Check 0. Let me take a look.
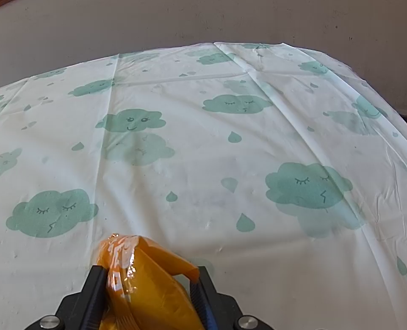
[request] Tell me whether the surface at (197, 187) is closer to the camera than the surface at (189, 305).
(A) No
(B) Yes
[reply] A
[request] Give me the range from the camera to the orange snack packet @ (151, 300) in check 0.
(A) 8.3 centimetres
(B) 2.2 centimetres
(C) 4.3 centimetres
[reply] A
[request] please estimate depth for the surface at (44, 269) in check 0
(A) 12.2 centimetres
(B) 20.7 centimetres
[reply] A
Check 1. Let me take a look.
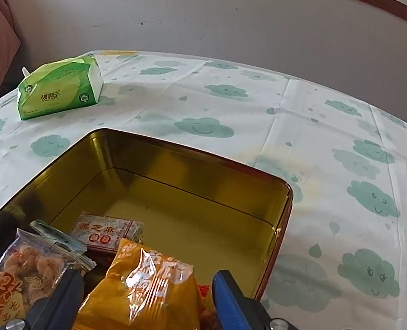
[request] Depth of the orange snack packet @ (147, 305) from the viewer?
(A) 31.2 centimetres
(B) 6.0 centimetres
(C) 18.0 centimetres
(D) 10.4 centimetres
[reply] D
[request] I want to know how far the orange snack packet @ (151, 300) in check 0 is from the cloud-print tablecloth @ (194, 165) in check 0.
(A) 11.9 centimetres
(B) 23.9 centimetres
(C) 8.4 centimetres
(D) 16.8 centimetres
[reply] A
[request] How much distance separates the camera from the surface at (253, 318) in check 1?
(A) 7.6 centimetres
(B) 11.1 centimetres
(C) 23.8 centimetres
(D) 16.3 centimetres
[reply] A
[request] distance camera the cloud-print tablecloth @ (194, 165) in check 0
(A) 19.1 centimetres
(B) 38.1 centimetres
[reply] A
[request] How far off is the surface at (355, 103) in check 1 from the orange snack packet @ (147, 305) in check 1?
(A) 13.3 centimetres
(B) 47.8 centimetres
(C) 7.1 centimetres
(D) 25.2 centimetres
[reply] B
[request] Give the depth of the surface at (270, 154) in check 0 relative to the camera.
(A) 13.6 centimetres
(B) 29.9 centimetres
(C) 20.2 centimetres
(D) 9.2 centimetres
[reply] C
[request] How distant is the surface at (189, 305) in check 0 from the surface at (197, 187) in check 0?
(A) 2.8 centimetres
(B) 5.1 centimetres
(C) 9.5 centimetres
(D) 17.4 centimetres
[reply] C
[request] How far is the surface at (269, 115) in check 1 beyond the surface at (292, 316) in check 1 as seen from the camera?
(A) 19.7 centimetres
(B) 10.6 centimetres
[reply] A
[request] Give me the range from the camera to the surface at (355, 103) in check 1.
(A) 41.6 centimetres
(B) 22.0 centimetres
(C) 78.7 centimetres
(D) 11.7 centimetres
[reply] A
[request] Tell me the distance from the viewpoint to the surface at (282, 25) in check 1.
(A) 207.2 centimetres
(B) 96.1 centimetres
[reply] B
